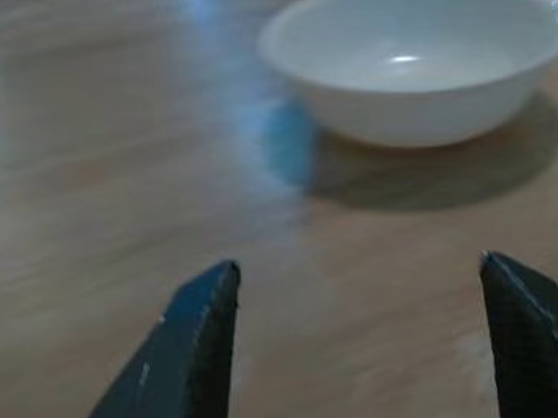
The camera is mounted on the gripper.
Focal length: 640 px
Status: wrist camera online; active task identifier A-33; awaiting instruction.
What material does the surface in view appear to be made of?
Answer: Wood or a wood-like laminate
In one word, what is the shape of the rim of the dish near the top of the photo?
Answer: Round
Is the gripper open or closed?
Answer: The gripper is open
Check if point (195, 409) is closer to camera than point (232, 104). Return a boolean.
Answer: True
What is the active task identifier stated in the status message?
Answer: The active task identifier is A-33.
